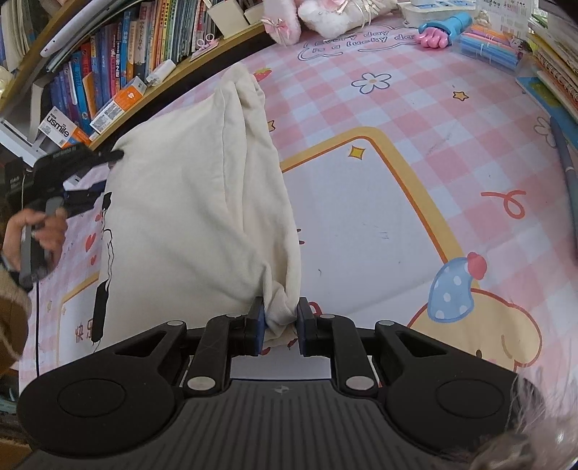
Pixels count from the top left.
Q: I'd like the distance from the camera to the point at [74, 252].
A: Roughly 371 mm
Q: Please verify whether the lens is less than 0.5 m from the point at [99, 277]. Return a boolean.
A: True
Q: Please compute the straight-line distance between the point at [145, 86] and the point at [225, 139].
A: Roughly 423 mm
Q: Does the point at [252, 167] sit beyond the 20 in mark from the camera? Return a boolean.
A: False
